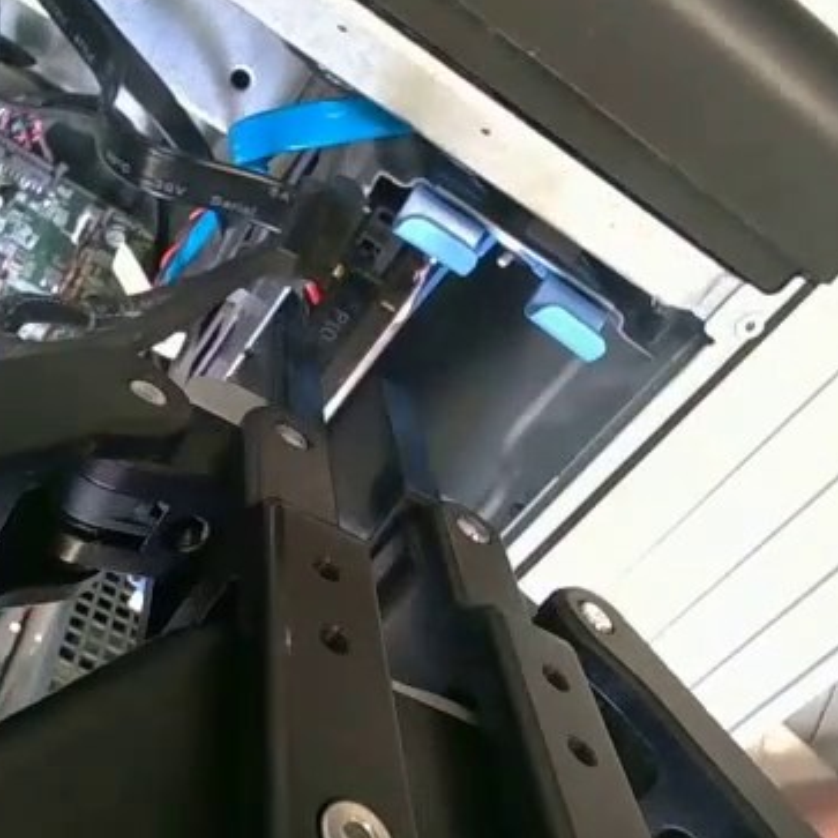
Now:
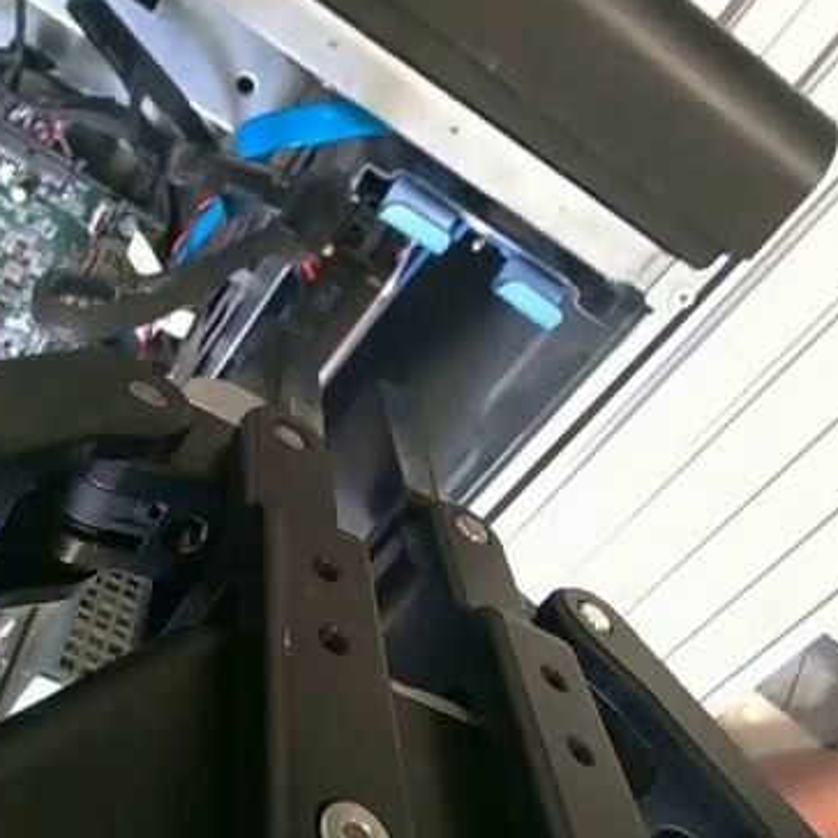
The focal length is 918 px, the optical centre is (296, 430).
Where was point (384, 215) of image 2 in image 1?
[400, 230]
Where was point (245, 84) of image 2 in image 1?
[241, 78]
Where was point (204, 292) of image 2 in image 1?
[194, 315]
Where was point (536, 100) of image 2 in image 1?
[585, 96]
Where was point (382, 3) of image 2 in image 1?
out of view
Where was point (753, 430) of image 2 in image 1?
[789, 452]
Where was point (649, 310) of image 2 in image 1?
[710, 340]
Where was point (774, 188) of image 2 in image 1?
out of view
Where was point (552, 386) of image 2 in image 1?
[591, 424]
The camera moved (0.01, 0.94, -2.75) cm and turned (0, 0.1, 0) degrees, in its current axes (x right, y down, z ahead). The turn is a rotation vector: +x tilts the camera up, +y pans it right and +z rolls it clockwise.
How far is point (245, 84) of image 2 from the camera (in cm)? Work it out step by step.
Match in image 1: (241, 78)
Lens distortion: small
With the camera's turn undone = (241, 78) rotated by (0, -0.1, 0) degrees = (239, 78)
Disparity in x = 239 - 245 = -6 px, too small to triangulate
Depth by eye ≈ 24.0 cm
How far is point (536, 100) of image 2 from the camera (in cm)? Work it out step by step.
Match in image 1: (585, 96)
Lens distortion: small
With the camera's turn undone = (585, 96) rotated by (0, -0.1, 0) degrees = (583, 96)
Disparity in x = 583 - 536 = 47 px
Pixels from centre = 583 - 296 = 287 px
Depth = (focal length · move right - pixels from centre · move ahead) / disparity = (918 · 0.01 - 287 · (-2.75)) / 47 = (9.18 - (-789.25)) / 47 = 798.43 / 47 = 17.0 cm
